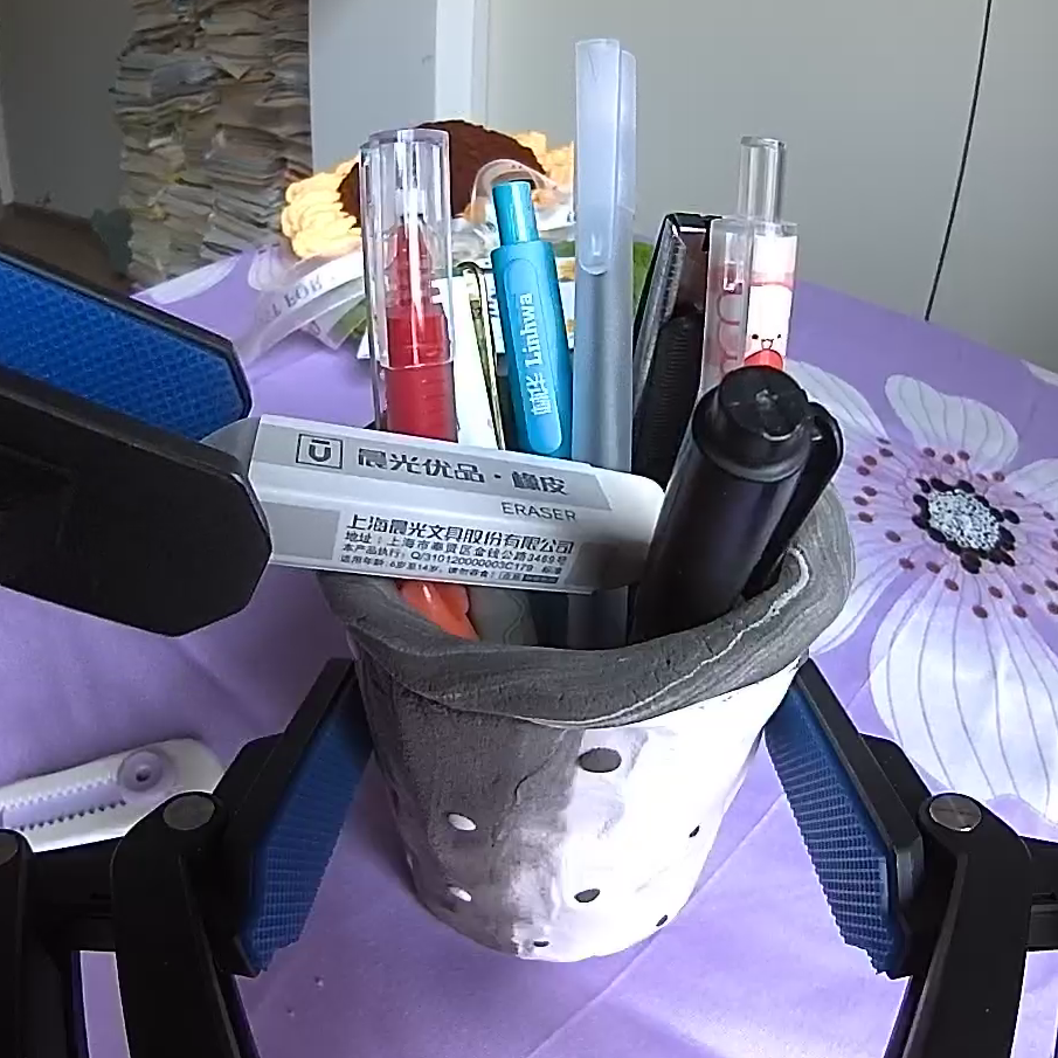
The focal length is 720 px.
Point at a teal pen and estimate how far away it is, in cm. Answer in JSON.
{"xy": [529, 337], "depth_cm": 10.3}
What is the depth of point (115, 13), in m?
1.573
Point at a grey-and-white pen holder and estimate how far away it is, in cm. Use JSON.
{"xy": [576, 828], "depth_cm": 8.6}
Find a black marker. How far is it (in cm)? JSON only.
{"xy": [739, 488], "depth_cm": 6.2}
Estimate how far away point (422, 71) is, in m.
0.694
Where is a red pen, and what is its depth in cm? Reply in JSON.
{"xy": [413, 311], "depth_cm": 9.0}
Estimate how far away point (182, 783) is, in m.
0.134
